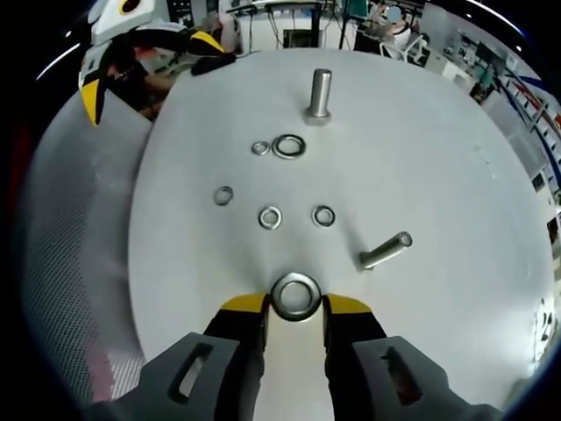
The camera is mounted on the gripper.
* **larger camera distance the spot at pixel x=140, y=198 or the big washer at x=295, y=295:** The spot at pixel x=140, y=198.
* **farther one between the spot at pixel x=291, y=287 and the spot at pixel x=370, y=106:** The spot at pixel x=370, y=106.
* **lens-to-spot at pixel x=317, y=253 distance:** 13.4 cm.
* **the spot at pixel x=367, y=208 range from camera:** 14.9 cm.
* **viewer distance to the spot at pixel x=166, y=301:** 11.6 cm.
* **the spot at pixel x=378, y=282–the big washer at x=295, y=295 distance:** 6.3 cm.
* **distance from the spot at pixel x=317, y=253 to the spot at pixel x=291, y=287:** 3.2 cm.
